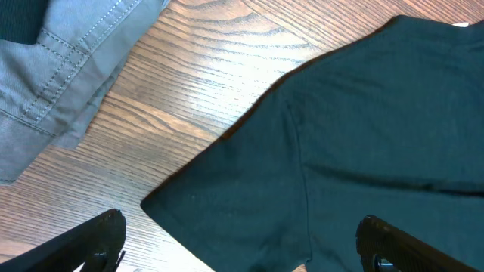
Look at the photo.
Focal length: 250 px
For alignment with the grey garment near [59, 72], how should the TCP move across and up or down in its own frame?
11.9cm left, 4.0cm up
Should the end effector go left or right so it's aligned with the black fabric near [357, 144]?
right
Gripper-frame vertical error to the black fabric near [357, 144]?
6.3cm down
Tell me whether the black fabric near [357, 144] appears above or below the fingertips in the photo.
above
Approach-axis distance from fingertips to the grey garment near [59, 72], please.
8.9cm
